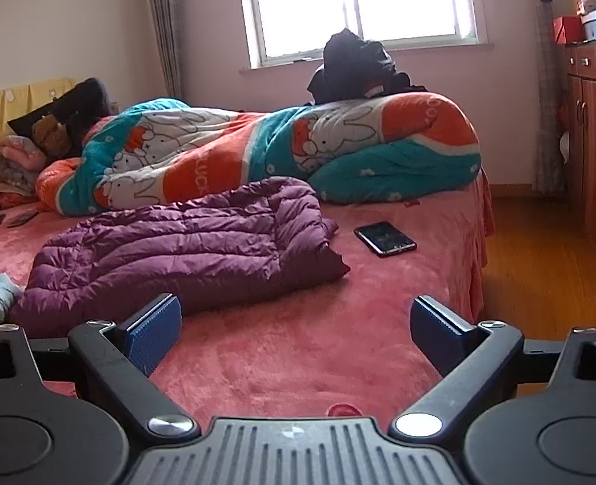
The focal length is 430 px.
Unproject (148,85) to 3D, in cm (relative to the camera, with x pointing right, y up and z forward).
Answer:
(-96.7, 98.9, 246.8)

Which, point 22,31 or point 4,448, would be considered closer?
point 4,448

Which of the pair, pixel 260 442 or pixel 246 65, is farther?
pixel 246 65

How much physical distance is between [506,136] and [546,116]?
256mm

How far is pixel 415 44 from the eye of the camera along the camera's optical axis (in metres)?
2.04

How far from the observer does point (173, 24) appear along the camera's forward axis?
2405mm

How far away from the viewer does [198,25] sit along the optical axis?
8.087 feet

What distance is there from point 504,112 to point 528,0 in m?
0.63

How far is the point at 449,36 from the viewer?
1959mm

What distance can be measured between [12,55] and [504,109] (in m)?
2.55

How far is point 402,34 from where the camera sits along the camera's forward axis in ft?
6.76

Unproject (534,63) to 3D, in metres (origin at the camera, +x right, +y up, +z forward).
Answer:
(1.201, 0.908, 1.786)

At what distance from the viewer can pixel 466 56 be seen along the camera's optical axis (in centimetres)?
194.6

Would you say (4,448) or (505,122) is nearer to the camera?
(4,448)

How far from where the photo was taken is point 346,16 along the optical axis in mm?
2138

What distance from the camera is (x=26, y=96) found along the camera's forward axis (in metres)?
1.73

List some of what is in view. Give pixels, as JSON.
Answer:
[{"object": "wooden floor", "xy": [561, 294]}]

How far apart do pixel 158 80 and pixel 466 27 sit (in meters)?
1.92
